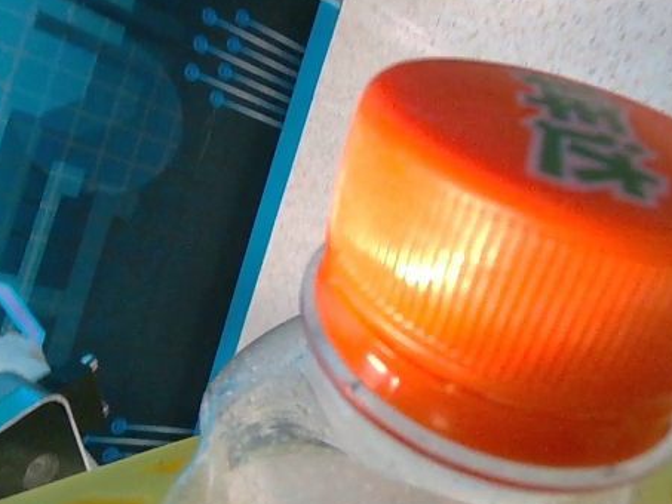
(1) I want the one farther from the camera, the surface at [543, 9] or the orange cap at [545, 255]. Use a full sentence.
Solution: Checking the surface at [543, 9] against the orange cap at [545, 255], the farther from the camera turns out to be the surface at [543, 9].
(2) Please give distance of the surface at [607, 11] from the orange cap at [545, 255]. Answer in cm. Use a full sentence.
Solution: A string stretched from the surface at [607, 11] to the orange cap at [545, 255] would measure 41.6 centimetres.
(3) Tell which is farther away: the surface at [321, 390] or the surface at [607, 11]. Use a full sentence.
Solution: Between the surface at [321, 390] and the surface at [607, 11], the one lying at greater depth is the surface at [607, 11].
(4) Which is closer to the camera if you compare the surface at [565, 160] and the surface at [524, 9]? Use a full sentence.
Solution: In the depth comparison of the surface at [565, 160] and the surface at [524, 9], the closer one is the surface at [565, 160].
